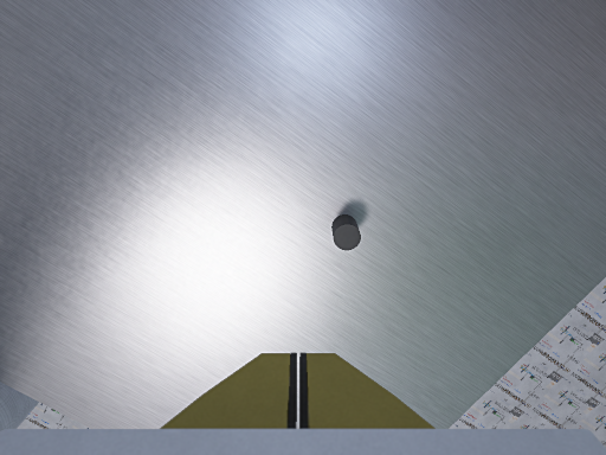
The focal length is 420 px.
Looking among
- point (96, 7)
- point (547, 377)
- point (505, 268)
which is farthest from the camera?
point (547, 377)

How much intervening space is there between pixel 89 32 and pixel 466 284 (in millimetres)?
356

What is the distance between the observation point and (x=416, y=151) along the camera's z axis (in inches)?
12.91

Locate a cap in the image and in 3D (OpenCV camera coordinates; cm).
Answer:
(346, 232), at (3.3, 0.4, 32.2)

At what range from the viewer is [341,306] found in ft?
1.221

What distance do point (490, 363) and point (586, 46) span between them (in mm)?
270

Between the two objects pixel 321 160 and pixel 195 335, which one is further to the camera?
pixel 195 335

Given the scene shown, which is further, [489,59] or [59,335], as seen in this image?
[59,335]

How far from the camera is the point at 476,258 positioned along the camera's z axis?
35.6 cm

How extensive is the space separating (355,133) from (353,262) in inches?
4.23

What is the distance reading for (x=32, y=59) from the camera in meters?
0.311

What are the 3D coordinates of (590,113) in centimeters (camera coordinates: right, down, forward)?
(21.5, -8.6, 31.7)

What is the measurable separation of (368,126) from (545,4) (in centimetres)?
14.4

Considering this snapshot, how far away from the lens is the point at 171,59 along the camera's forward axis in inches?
12.19

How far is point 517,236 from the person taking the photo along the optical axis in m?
0.349

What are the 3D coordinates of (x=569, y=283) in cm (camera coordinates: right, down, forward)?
(22.8, 4.8, 36.2)

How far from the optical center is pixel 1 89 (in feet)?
1.044

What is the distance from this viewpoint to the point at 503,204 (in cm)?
34.0
